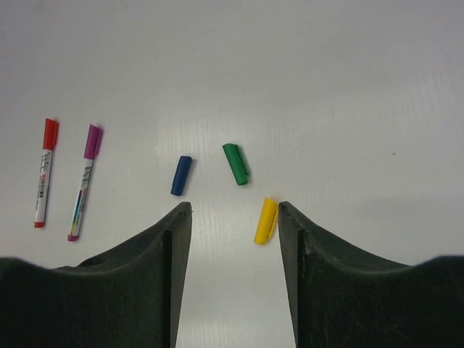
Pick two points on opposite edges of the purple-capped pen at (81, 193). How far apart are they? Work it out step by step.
Real size ≈ 13.7 cm
Edges: (72, 240), (96, 127)
Size in the image = √((96 − 72)² + (240 − 127)²) = 116 px
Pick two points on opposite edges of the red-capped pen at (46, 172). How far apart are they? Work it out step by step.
Real size ≈ 13.9 cm
Edges: (40, 227), (52, 120)
Size in the image = √((52 − 40)² + (227 − 120)²) = 108 px
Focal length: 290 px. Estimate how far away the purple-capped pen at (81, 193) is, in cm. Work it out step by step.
Depth = focal length × real size ÷ size in the image = 290 × 13.7 ÷ 116 = 34.2 cm
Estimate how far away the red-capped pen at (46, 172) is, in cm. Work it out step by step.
Depth = focal length × real size ÷ size in the image = 290 × 13.9 ÷ 108 = 37.3 cm
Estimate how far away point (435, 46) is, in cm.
22.6
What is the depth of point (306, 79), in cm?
26.1
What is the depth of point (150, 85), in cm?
32.6
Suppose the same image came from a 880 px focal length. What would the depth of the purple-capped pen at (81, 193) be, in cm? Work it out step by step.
Depth = focal length × real size ÷ size in the image = 880 × 13.7 ÷ 116 = 103.9 cm
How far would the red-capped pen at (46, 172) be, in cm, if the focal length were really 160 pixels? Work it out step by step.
Depth = focal length × real size ÷ size in the image = 160 × 13.9 ÷ 108 = 20.6 cm
